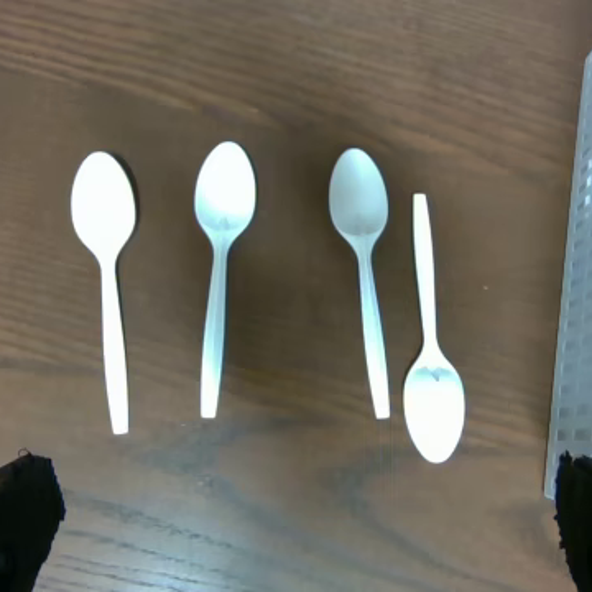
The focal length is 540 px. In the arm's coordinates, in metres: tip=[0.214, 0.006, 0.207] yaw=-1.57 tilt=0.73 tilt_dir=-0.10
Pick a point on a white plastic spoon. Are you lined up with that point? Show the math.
White plastic spoon: pixel (102, 189)
Going straight down, the gripper lands at: (262, 455)
Gap right in the image ≈ -0.102 m
Gap up in the image ≈ 0.155 m
Image right, in the arm's axes = (cos(yaw), sin(yaw)) = (cos(-1.57), sin(-1.57)) = (0.001, -1.000)
Image up, in the arm's axes = (-sin(yaw), cos(yaw)) = (1.000, 0.001)
Move = gap right · image right + gap up · image up = -0.102 · (0.001, -1.000) + 0.155 · (1.000, 0.001) = (0.155, 0.102) m
Goal = tip + move = (0.214, 0.006) + (0.155, 0.102) = (0.369, 0.108) m
Distance to move = √(0.155² + 0.102²) = 0.186 m
Lined up (within 0.02 m)? 0.186 ≥ 0.02, so no
